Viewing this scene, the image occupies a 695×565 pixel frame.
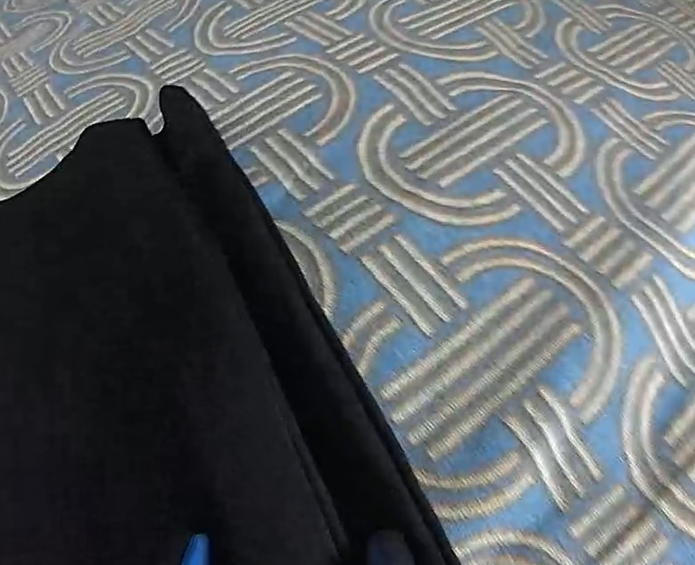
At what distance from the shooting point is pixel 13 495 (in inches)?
4.97

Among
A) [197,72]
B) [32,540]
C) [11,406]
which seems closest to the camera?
[32,540]

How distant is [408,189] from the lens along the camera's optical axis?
189 millimetres

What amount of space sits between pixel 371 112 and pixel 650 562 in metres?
0.182

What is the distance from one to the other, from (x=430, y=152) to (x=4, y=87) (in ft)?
0.764

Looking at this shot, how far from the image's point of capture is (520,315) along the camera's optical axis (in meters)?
0.163

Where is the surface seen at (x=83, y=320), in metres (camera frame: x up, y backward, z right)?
(-0.010, -0.160, -0.083)

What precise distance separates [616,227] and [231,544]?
0.532 ft

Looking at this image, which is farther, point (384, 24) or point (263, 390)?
point (384, 24)

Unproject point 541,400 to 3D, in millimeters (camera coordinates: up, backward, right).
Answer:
(-32, -148, 57)

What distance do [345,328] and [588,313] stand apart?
7.7 centimetres

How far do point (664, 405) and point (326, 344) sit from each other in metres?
0.104

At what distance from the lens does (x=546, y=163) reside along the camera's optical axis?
0.640ft

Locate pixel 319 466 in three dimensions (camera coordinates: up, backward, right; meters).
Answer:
(-0.045, -0.129, -0.006)

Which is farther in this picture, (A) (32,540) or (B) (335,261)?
(B) (335,261)

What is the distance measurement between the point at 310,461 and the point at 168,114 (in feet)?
0.505

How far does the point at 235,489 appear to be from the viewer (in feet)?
0.406

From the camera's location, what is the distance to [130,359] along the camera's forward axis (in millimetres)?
150

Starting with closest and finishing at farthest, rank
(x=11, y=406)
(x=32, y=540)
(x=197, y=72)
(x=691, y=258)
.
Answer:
(x=32, y=540)
(x=11, y=406)
(x=691, y=258)
(x=197, y=72)

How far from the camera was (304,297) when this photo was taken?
15.5cm

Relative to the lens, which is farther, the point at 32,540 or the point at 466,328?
the point at 466,328

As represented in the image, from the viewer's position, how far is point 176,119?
207 mm

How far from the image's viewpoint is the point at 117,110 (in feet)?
0.737
